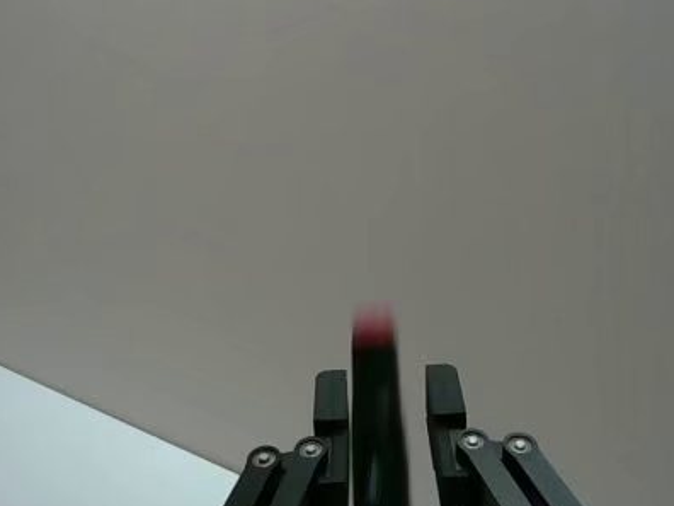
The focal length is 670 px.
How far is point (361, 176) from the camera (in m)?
0.420
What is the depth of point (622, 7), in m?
0.332
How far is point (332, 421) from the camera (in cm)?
14.5
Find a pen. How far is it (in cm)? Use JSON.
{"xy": [375, 404], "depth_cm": 15.1}
